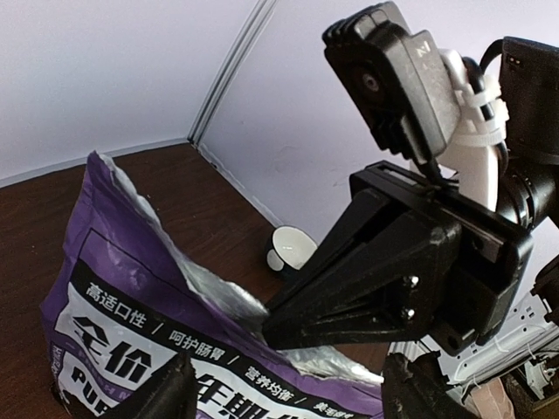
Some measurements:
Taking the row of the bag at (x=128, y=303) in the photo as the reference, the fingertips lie below it.
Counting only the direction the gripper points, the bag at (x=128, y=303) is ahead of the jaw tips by 20 mm.
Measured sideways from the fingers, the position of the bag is 68 mm left.
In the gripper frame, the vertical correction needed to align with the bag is 9 mm up.
